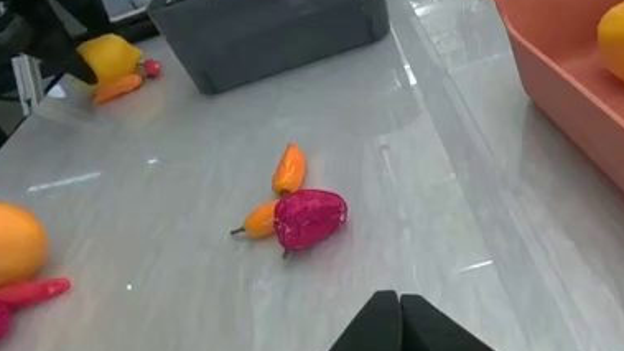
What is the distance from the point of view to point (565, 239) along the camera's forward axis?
0.23 m

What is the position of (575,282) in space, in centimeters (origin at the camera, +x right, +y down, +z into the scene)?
(11.0, 4.5, 21.3)

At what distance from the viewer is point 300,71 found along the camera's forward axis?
0.47m

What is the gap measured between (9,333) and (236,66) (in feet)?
0.86

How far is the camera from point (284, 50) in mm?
460

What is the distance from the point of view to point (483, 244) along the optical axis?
0.807 feet

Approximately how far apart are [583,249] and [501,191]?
56 millimetres

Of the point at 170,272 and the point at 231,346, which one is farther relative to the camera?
the point at 170,272

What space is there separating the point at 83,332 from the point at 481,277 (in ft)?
0.69

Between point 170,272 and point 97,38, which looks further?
point 97,38

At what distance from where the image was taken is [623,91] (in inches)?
11.59

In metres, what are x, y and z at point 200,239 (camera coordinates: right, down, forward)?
(-0.066, 0.039, 0.323)

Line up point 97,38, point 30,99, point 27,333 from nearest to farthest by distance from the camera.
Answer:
point 27,333, point 97,38, point 30,99

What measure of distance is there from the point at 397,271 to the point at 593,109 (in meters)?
0.11

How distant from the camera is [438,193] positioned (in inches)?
11.22

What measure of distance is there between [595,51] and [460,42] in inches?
4.40

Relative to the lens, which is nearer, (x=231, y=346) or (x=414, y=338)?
(x=414, y=338)

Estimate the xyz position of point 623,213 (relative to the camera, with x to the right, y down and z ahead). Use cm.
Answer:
(14.2, 1.7, 23.2)

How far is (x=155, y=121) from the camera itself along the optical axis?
485mm

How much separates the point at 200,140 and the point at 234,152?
0.05 m

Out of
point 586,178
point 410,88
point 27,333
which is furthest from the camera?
point 410,88

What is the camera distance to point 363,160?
33.2cm

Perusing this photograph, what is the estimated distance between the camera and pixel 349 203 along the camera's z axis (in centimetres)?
30.4
